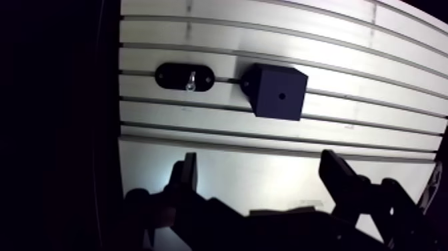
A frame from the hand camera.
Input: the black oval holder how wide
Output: 46 mm
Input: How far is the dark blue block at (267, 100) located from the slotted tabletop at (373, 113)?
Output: 267 mm
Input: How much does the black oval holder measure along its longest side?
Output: 105 mm
